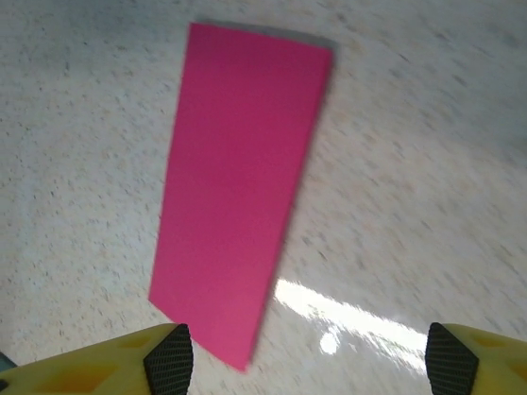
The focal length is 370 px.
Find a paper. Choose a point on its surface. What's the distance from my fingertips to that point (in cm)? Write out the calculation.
Where the fingertips would meet: at (309, 342), depth ≈ 9.3 cm
Paper: at (241, 182), depth ≈ 21.6 cm
Forward = object depth - fingertip depth = 21.6 - 9.3 = 12.3 cm
Right of the fingertips ≈ -3.8 cm
Down from the fingertips ≈ -4.8 cm
Distance = √(forward² + right² + down²) = √(12.3² + (-3.8)² + (-4.8)²) = 13.7 cm
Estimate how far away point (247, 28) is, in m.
0.202
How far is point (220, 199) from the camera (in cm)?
22.4
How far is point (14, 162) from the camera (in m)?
0.329
